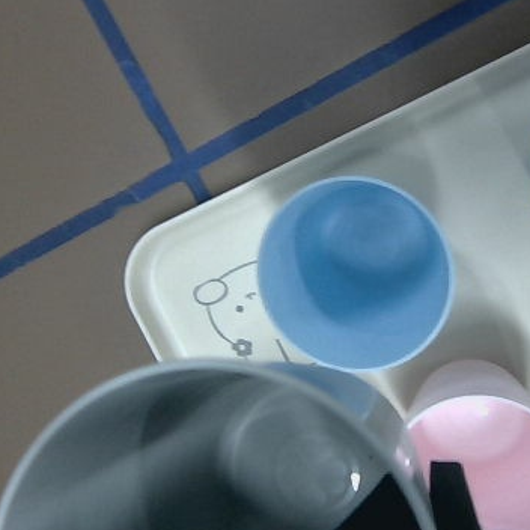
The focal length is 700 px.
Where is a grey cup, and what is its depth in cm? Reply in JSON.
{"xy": [176, 494], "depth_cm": 18.4}
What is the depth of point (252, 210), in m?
0.351
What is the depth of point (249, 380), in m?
0.199
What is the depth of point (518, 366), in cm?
35.0
